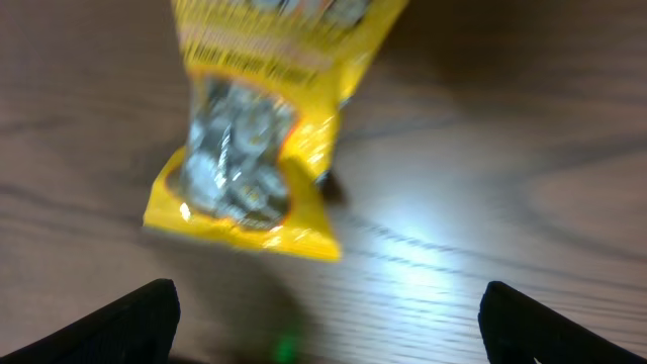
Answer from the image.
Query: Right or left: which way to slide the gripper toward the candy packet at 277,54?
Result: left
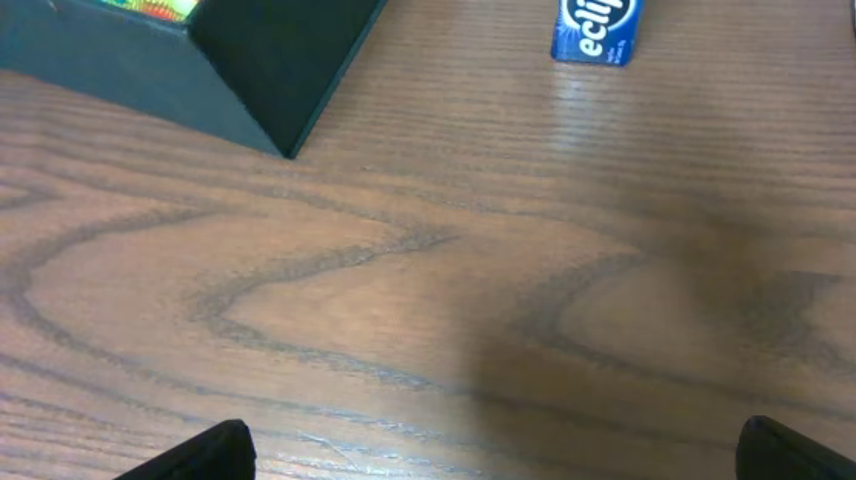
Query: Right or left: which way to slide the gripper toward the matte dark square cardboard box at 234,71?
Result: left
